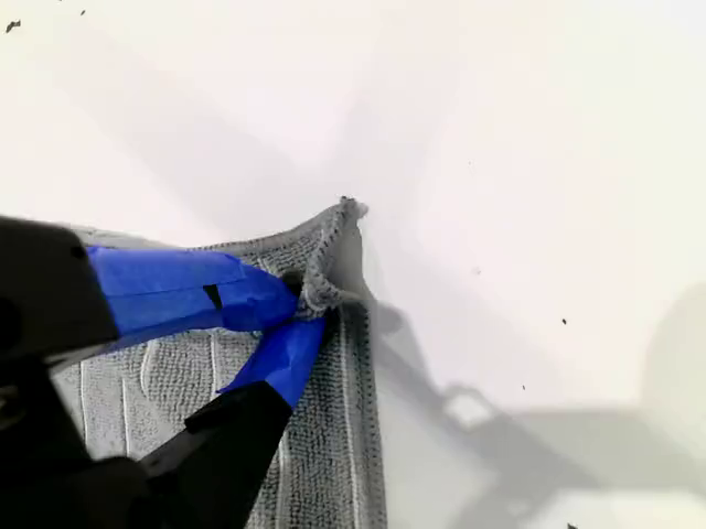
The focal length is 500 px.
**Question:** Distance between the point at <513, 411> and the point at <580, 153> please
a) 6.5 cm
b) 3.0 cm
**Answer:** a

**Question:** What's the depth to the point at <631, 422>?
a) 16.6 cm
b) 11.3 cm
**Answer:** b

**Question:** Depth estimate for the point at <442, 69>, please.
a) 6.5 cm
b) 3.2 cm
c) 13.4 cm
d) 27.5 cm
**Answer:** c

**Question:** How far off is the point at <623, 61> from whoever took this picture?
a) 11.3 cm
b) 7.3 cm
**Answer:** a

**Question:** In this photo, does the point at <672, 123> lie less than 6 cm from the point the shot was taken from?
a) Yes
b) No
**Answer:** b

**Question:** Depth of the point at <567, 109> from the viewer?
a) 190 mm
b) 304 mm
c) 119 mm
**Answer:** c

